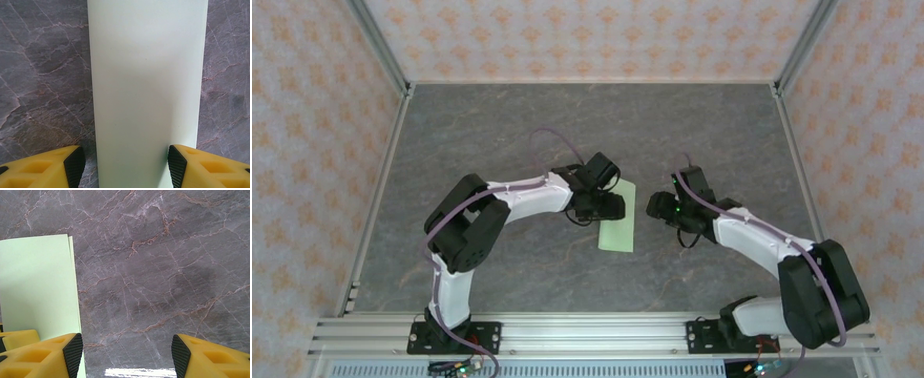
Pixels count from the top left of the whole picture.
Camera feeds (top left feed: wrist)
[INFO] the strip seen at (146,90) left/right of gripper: Right.
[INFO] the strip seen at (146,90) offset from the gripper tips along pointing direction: 0.016 meters.
